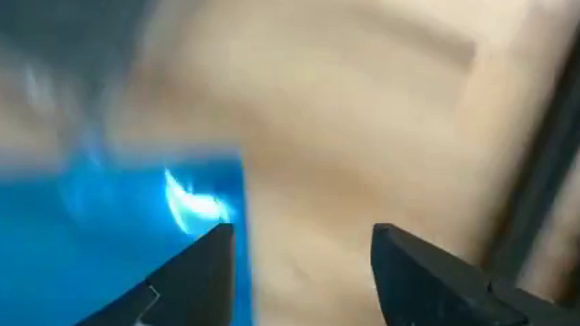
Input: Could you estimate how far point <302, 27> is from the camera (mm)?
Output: It's roughly 249 mm from the lens.
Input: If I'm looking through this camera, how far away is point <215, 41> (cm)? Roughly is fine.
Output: 25 cm, roughly.
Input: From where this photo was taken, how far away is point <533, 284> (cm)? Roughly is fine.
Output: Somewhere near 26 cm.
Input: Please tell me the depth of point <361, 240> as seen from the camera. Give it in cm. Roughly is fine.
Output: It's 26 cm away.
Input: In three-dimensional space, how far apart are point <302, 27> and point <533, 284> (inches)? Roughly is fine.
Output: About 8 in, straight-line.
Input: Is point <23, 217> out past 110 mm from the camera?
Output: yes
